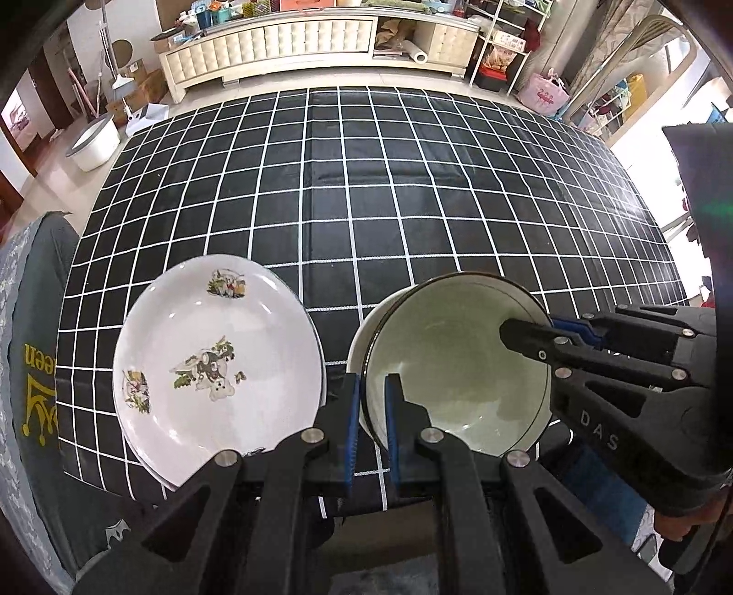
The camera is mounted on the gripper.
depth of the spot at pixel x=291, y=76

107.9cm

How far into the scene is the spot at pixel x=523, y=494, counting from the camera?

5.1cm

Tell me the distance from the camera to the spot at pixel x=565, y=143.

40.9cm

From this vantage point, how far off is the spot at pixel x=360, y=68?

115.8cm

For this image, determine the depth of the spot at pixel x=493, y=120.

38.4cm

